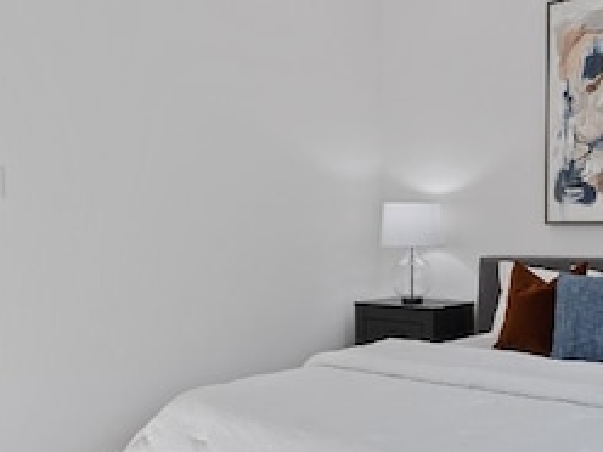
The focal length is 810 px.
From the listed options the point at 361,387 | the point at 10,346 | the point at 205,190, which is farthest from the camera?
the point at 205,190

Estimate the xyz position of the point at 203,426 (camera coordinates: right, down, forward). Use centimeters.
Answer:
(-26, 56, 233)

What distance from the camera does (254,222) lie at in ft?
13.7

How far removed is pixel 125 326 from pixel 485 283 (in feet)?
5.77

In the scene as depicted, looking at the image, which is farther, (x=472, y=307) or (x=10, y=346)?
(x=472, y=307)

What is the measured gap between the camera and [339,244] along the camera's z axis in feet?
15.0

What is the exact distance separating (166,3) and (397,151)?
156 centimetres

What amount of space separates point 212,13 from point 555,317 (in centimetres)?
215

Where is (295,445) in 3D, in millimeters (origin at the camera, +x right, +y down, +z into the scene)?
(-9, 554, 2052)

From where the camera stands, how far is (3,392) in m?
3.33

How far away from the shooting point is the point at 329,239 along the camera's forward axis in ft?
14.8

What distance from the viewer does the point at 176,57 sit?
3.86 m

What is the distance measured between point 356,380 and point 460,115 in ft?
7.57

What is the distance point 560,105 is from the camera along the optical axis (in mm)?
3951

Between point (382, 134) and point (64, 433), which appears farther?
point (382, 134)

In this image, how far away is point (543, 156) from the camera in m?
4.05

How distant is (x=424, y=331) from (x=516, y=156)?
1.05 metres

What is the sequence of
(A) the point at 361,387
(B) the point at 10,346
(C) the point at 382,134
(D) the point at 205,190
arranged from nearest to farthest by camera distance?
(A) the point at 361,387, (B) the point at 10,346, (D) the point at 205,190, (C) the point at 382,134

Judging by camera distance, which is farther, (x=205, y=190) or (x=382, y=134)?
(x=382, y=134)

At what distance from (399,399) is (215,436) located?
515 millimetres

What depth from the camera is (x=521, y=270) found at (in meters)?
3.61

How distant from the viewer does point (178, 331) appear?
152 inches

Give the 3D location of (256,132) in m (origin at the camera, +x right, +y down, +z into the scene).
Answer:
(-0.20, -0.46, 4.18)
